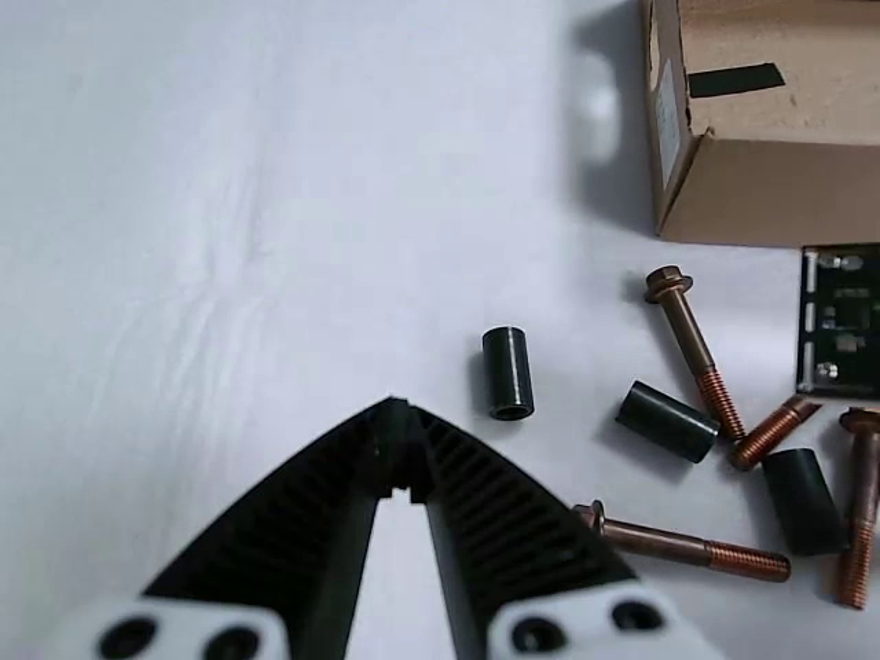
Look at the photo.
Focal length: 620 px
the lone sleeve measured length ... 3.9 centimeters.
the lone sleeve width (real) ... 1.7 centimeters.
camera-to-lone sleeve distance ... 24.7 centimeters.
